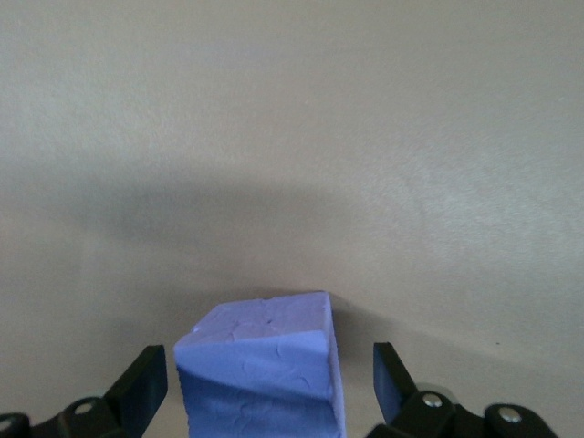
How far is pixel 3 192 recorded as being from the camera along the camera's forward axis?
0.19 metres

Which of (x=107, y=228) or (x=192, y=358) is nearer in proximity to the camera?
(x=192, y=358)

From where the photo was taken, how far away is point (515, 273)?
0.567ft

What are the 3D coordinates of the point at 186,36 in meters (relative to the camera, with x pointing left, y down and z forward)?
(0.056, -0.095, 0.181)

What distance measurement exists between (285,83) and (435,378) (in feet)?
0.55

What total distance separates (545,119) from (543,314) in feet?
0.31

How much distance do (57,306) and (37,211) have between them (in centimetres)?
5.3

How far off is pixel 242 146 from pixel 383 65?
0.08 m

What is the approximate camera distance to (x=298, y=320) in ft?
0.45

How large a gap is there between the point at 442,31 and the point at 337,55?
0.171 feet

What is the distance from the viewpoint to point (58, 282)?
19.2 centimetres

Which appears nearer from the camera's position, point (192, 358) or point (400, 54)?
point (192, 358)

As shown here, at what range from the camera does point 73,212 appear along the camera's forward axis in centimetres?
19.0

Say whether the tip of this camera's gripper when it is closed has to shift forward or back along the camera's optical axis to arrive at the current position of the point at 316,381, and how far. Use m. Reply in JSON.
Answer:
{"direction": "back", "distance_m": 0.041}

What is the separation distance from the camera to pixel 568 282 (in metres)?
0.17

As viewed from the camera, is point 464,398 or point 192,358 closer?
point 192,358

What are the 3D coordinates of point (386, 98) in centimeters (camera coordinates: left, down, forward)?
(-4.6, -6.1, 17.5)

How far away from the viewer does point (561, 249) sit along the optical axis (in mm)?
170

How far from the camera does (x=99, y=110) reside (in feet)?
0.61

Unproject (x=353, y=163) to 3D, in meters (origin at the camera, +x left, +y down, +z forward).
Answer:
(-0.030, -0.029, 0.178)

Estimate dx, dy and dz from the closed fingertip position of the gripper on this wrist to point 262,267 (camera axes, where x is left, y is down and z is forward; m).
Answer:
(0.006, -0.035, 0.019)

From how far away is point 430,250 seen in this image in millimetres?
177

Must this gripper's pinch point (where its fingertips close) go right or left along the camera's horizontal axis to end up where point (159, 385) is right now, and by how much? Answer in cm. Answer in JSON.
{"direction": "left", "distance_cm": 4.4}

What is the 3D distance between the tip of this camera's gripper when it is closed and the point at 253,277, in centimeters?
3.7

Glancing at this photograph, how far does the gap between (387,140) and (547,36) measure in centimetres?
8.9
